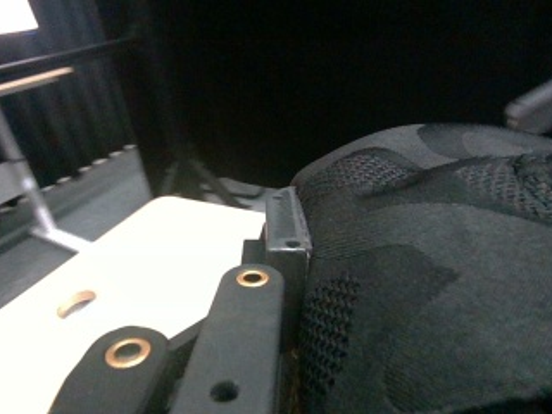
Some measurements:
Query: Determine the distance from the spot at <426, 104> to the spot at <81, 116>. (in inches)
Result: About 77.4in.
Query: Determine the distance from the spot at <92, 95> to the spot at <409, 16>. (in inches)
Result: About 75.5in.
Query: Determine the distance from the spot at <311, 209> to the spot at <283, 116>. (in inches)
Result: About 56.7in.
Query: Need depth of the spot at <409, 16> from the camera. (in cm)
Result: About 109.4cm.
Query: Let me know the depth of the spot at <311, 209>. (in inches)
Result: About 3.8in.
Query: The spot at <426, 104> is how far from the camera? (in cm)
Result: About 120.6cm.
